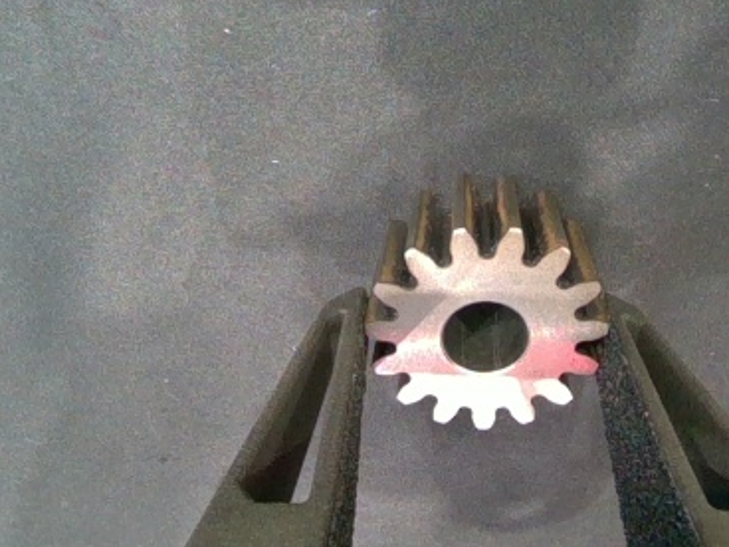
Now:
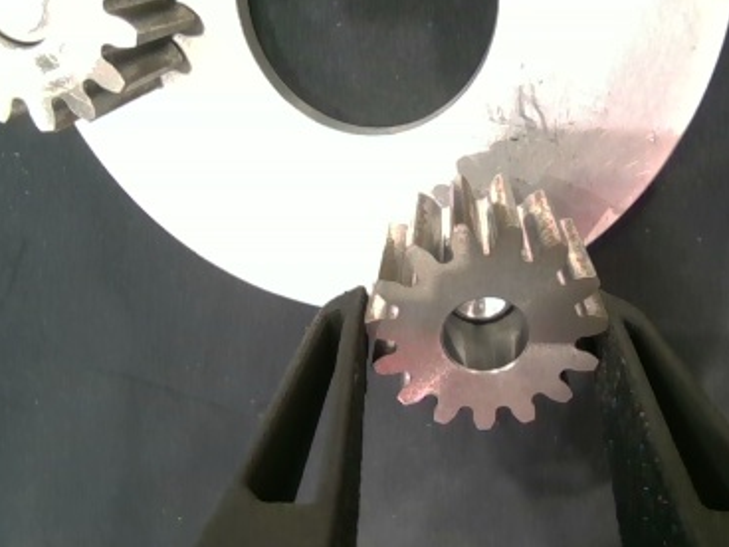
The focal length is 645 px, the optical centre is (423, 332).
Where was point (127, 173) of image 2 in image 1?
out of view
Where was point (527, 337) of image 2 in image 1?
moved
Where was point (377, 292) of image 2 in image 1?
moved
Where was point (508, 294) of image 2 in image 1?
moved
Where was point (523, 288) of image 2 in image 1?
moved
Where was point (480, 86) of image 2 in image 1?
out of view
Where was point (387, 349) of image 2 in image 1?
on the gripper
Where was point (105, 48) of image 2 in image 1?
out of view
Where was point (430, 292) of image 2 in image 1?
moved
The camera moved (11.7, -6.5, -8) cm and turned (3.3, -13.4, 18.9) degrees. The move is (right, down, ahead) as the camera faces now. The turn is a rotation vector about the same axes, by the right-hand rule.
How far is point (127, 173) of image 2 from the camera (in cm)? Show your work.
In image 1: out of view, so can't triangulate
Depth: about 14.5 cm
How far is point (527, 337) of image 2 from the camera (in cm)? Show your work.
In image 1: it moved, so can't triangulate
Depth: about 11.2 cm
